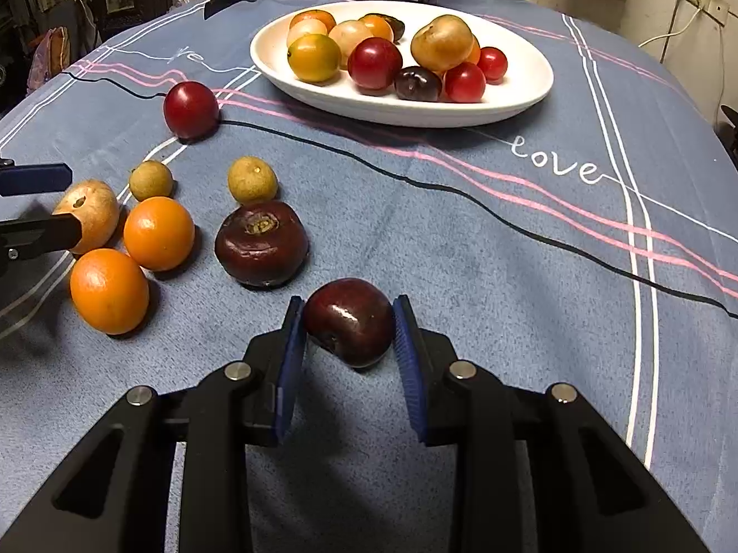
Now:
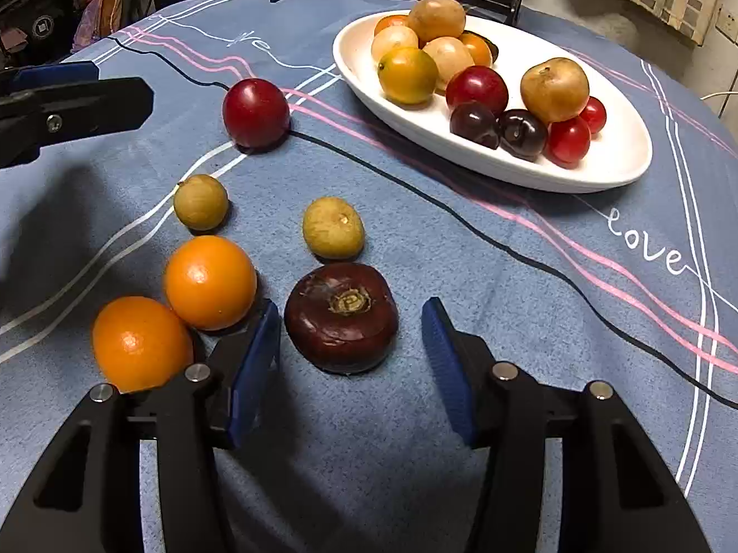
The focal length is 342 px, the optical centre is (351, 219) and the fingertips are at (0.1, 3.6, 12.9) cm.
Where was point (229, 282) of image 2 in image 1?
[171, 226]
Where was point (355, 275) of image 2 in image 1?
[267, 207]
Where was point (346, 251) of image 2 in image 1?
[261, 194]
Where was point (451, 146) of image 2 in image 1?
[343, 101]
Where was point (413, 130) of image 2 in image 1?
[315, 98]
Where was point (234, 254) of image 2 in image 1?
[175, 207]
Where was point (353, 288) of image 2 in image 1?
[265, 216]
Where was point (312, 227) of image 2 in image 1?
[233, 180]
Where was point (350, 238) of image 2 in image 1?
[263, 182]
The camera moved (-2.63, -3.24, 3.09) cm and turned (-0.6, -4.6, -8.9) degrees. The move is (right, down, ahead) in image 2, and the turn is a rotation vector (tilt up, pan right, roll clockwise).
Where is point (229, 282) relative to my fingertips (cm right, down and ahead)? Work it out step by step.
In image 1: (171, 226)
Lens distortion: too large to triangulate
Depth ~ 11.1 cm
Right of the camera ~ -4.2 cm
Down from the camera ~ 2.2 cm
Offset = (right, down, depth) - fingertips = (-4.2, 2.2, 11.1) - (0.1, 3.6, 12.9) = (-4.3, -1.4, -1.8) cm
Between the fingers? no
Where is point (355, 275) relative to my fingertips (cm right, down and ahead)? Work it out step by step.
In image 1: (267, 207)
Lens distortion: small
With the camera's turn undone = (267, 207) rotated by (0.6, 4.6, 8.9) degrees = (299, 193)
Parallax in y = 193 - 275 = -82 px
Pixels from centre = 193 - 219 = -26 px
Depth = (focal length * move down - pixels from centre * move ahead) / parallax = (342 * (-3.24) - (-26) * 3.09) / (-82) = (-1108.08 - (-80.34)) / (-82) = -1027.74 / (-82) = 12.5 cm
Right of the camera = (x - centre x) * depth / focal length = (355 - 351) * 12.5 / 342 = 0.1 cm
Down from the camera = (y - centre y) * depth / focal length = (275 - 219) * 12.5 / 342 = 2.0 cm
Offset = (right, down, depth) - fingertips = (0.1, 2.0, 12.5) - (0.1, 3.6, 12.9) = (0.0, -1.6, -0.4) cm
Between the fingers? maybe
